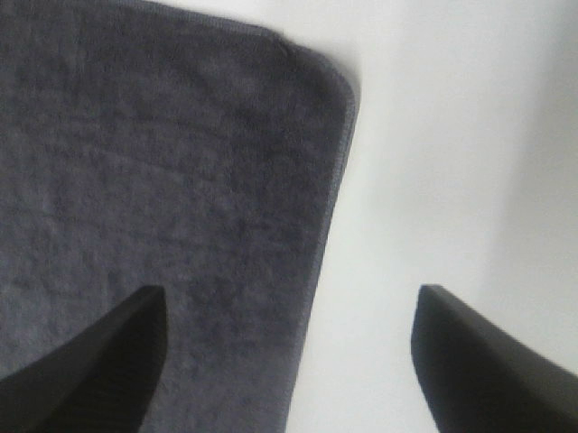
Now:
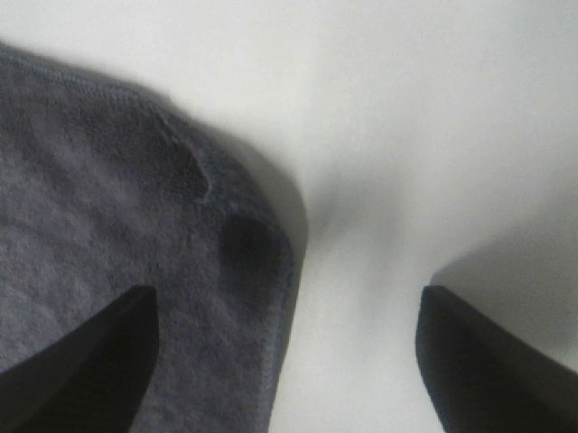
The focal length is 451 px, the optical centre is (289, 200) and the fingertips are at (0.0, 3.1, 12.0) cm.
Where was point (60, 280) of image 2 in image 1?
[191, 153]
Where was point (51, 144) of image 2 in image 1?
[200, 62]
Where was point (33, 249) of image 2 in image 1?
[172, 134]
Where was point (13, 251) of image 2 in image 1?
[154, 138]
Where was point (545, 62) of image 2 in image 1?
out of view
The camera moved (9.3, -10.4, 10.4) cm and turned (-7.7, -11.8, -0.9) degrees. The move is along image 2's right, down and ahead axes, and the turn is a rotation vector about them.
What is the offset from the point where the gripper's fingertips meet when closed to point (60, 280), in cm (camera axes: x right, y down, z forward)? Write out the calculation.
In image 1: (191, 153)
Lens distortion: small
With the camera's turn undone = (191, 153) rotated by (7.7, 11.8, 0.9) degrees = (286, 91)
Disparity in x = 286 - 60 = 226 px
Pixels from centre = 286 - 289 = -3 px
Depth = (focal length * move right - pixels from centre * move ahead) / disparity = (451 * 9.3 - (-3) * 10.4) / 226 = (4194.3 - (-31.2)) / 226 = 4225.5 / 226 = 18.7 cm
Right of the camera = (x - centre x) * depth / focal length = (60 - 289) * 18.7 / 451 = -9.5 cm
Down from the camera = (y - centre y) * depth / focal length = (280 - 200) * 18.7 / 451 = 3.3 cm
Offset = (right, down, depth) - fingertips = (-9.5, 3.3, 18.7) - (0.0, 3.1, 12.0) = (-9.5, 0.2, 6.7) cm
Is that point where the fingertips would close? no
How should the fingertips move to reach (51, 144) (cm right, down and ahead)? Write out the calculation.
In image 1: (200, 62)
Lens distortion: small
With the camera's turn undone = (200, 62) rotated by (7.7, 11.8, 0.9) degrees = (295, -5)
Disparity in x = 295 - 51 = 244 px
Pixels from centre = 295 - 289 = 6 px
Depth = (focal length * move right - pixels from centre * move ahead) / disparity = (451 * 9.3 - 6 * 10.4) / 244 = (4194.3 - 62.4) / 244 = 4131.9 / 244 = 16.9 cm
Right of the camera = (x - centre x) * depth / focal length = (51 - 289) * 16.9 / 451 = -8.9 cm
Down from the camera = (y - centre y) * depth / focal length = (144 - 200) * 16.9 / 451 = -2.1 cm
Offset = (right, down, depth) - fingertips = (-8.9, -2.1, 16.9) - (0.0, 3.1, 12.0) = (-8.9, -5.2, 4.9) cm
Is that point where the fingertips would close? no
